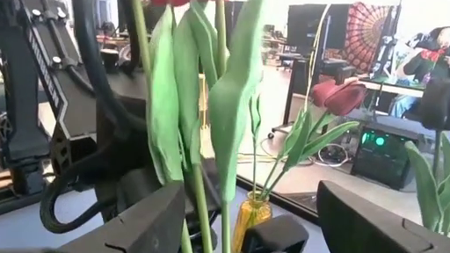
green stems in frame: yes
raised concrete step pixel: not in view
